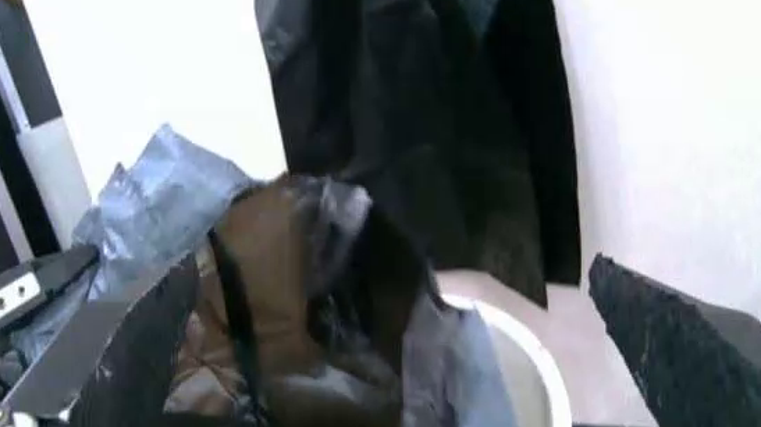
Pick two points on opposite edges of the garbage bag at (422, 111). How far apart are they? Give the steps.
True size ~ 25.5 cm
Edge pixels: (284, 141), (539, 87)
Size in pixels = sqrt((539 - 284)**2 + (141 - 87)**2) = 261 px
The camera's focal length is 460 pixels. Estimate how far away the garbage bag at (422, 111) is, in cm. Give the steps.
Distance from the camera = focal length * true size / size in pixels = 460 * 25.5 / 261 = 44.9 cm
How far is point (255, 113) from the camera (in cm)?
61.4
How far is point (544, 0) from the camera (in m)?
0.37
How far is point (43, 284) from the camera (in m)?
0.24
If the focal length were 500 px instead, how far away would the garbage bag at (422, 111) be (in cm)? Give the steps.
Distance from the camera = focal length * true size / size in pixels = 500 * 25.5 / 261 = 48.9 cm
